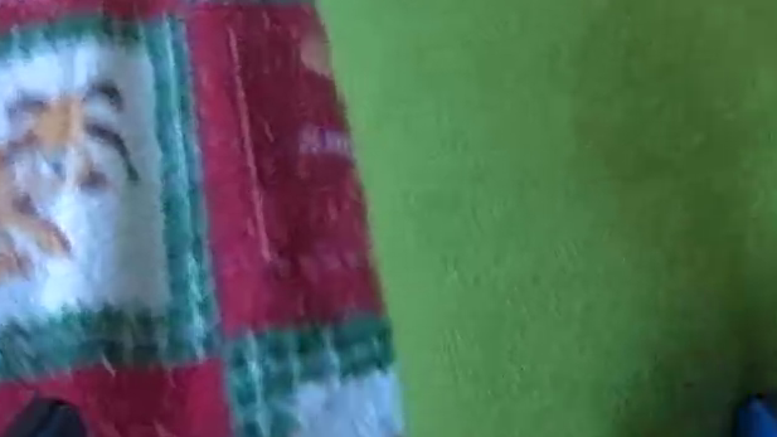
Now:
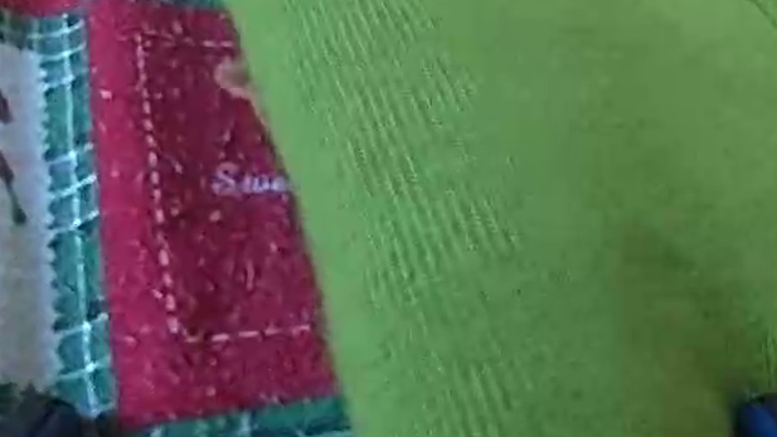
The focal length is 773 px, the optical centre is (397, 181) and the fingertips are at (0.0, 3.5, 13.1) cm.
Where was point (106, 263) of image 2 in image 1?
[209, 212]
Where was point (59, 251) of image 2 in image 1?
[169, 204]
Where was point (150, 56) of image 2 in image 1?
[243, 47]
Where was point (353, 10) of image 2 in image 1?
out of view
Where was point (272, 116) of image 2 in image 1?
[347, 91]
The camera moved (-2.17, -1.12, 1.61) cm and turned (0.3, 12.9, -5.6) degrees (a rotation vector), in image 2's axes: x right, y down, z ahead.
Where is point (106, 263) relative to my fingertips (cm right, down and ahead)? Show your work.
In image 1: (209, 212)
Lens distortion: too large to triangulate
Estimated depth ≈ 11.7 cm
Right of the camera ≈ -4.7 cm
Down from the camera ≈ 1.3 cm
Offset = (right, down, depth) − fingertips = (-4.7, 1.3, 11.7) − (0.0, 3.5, 13.1) = (-4.7, -2.2, -1.4) cm
Between the fingers? no
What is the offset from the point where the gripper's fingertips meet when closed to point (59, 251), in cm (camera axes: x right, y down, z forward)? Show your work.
In image 1: (169, 204)
Lens distortion: too large to triangulate
Estimated depth ≈ 11.5 cm
Right of the camera ≈ -5.4 cm
Down from the camera ≈ 1.1 cm
Offset = (right, down, depth) − fingertips = (-5.4, 1.1, 11.5) − (0.0, 3.5, 13.1) = (-5.4, -2.4, -1.6) cm
Between the fingers? no
